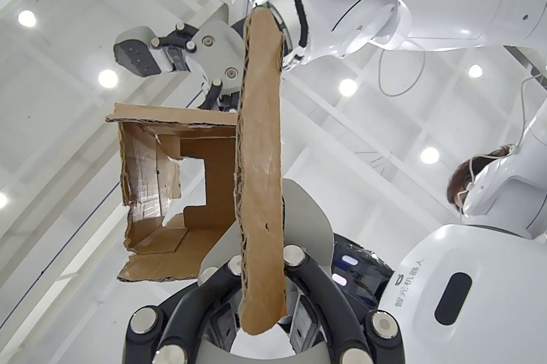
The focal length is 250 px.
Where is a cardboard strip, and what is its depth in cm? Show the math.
Position in the image: (259, 139)
Opposite edges: (258, 8), (261, 332)
Size in the image = √((261 - 258)² + (332 - 8)²) = 324 px
Actual size ≈ 11.1 cm
Depth = focal length × actual size / size in the image = 250 × 11.1 / 324 = 8.6 cm
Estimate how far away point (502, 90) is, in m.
4.400
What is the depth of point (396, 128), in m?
4.133
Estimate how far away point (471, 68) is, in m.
4.228
